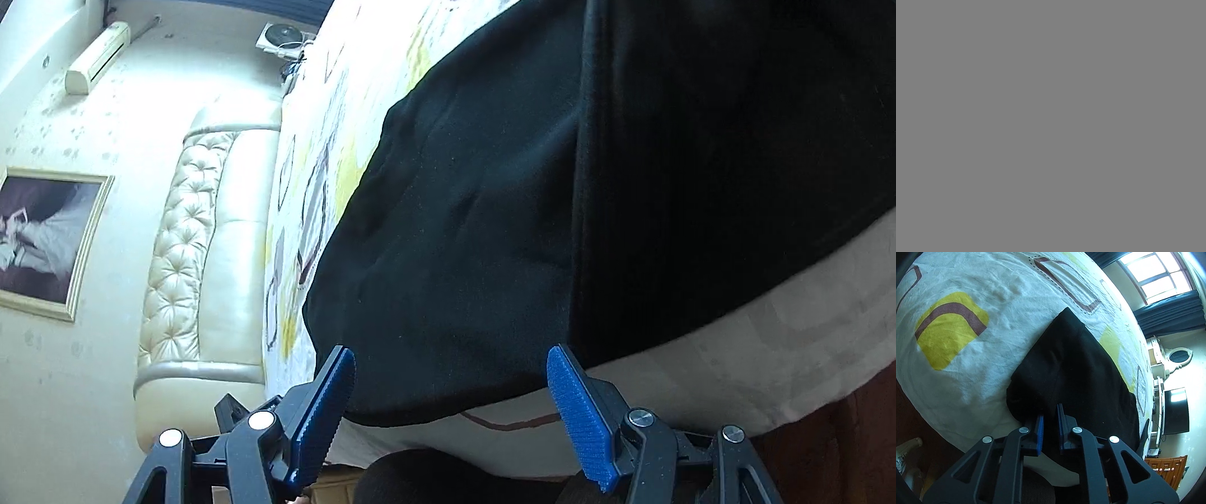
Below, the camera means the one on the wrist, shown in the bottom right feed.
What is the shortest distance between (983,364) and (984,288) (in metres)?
0.107

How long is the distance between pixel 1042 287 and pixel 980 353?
162mm

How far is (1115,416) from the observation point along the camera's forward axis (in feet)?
0.654

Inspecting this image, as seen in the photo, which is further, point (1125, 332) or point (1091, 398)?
point (1125, 332)

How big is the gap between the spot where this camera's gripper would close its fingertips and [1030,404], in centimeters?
3.5

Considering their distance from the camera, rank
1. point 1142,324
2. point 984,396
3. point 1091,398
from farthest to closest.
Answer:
point 1142,324 > point 1091,398 > point 984,396

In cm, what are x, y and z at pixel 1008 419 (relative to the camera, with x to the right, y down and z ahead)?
(-4.0, 4.0, 10.4)

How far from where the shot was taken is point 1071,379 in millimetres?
142

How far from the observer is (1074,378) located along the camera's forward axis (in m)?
0.144

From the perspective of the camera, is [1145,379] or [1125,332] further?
[1145,379]

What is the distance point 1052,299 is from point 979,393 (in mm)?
179

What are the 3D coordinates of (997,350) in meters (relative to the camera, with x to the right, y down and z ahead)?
(-0.052, -0.026, 0.107)

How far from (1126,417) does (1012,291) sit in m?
0.351

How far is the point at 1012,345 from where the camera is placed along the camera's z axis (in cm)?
11.7

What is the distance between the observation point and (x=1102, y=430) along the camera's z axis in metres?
0.164

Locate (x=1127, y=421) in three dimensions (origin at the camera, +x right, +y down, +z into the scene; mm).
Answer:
(199, 116, 249)

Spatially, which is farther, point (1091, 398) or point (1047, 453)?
point (1091, 398)

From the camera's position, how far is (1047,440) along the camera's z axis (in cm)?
10.9

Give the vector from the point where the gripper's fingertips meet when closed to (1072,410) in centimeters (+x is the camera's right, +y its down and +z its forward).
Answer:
(2.6, 0.4, 0.4)

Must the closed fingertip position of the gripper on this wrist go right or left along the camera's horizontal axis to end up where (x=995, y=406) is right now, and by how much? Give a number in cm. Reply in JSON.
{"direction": "left", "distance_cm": 5.0}

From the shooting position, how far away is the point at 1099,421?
0.160 m

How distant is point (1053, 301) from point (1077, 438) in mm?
200

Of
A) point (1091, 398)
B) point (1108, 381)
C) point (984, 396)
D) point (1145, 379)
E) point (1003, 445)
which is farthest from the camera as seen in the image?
point (1145, 379)

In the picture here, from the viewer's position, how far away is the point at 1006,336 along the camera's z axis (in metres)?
0.114

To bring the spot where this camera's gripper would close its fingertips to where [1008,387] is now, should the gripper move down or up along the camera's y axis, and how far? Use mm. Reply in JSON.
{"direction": "up", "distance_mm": 26}

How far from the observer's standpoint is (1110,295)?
49.3cm

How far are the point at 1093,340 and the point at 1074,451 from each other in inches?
6.46
